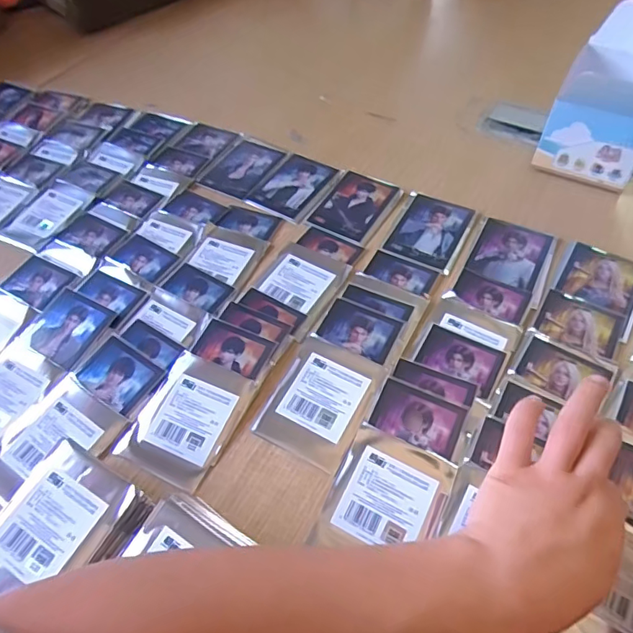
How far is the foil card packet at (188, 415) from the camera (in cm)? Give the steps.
Edges: (225, 368), (140, 488)
True size ≈ 12.5 cm
Size in pixels = √((225 − 140)² + (488 − 368)²) = 147 px
Focal length ≈ 490 px
Distance from the camera = focal length × true size / size in pixels = 490 × 12.5 / 147 = 41.7 cm
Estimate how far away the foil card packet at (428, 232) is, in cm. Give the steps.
Edges: (398, 220), (460, 243)
True size ≈ 7.1 cm
Size in pixels = √((460 − 398)² + (243 − 220)²) = 66 px
Distance from the camera = focal length × true size / size in pixels = 490 × 7.1 / 66 = 52.7 cm
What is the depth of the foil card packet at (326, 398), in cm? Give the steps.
Edges: (345, 349), (289, 452)
True size ≈ 9.9 cm
Size in pixels = √((345 − 289)² + (452 − 349)²) = 117 px
Distance from the camera = focal length × true size / size in pixels = 490 × 9.9 / 117 = 41.5 cm
